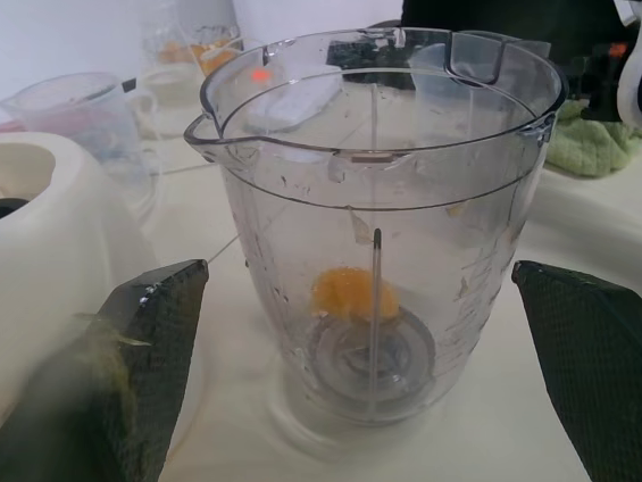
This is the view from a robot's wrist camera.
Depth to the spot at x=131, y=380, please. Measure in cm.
Roughly 6.1 centimeters.
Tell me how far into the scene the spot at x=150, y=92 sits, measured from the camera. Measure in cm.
Looks like 52.2 centimeters.
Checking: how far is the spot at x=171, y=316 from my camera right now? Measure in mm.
Depth: 75 millimeters.
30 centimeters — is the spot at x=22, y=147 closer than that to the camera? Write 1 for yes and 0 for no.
1
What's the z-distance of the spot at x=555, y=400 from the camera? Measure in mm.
I'd estimate 85 millimeters.
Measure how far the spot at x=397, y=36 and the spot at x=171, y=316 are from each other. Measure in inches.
I get 6.9 inches.
